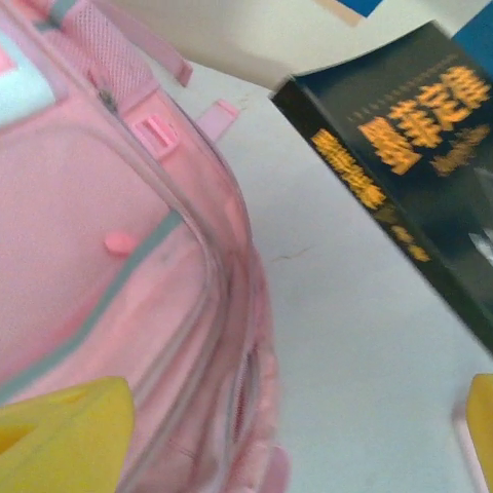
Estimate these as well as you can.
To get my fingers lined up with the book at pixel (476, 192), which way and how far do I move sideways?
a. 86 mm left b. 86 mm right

b. 86 mm right

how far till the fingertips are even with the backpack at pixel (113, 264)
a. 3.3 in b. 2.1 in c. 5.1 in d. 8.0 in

c. 5.1 in

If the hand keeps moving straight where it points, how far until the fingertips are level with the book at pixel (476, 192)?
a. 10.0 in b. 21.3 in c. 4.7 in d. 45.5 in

c. 4.7 in

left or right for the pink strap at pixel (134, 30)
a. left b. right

a. left

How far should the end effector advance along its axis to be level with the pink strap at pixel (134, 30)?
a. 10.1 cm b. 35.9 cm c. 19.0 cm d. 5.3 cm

b. 35.9 cm

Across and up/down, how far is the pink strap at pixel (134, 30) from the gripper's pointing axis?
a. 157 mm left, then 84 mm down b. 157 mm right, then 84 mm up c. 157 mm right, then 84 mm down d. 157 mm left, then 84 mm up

d. 157 mm left, then 84 mm up

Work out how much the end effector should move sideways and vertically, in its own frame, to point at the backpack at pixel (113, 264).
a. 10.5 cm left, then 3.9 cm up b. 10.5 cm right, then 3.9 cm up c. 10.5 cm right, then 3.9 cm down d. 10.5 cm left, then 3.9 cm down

d. 10.5 cm left, then 3.9 cm down

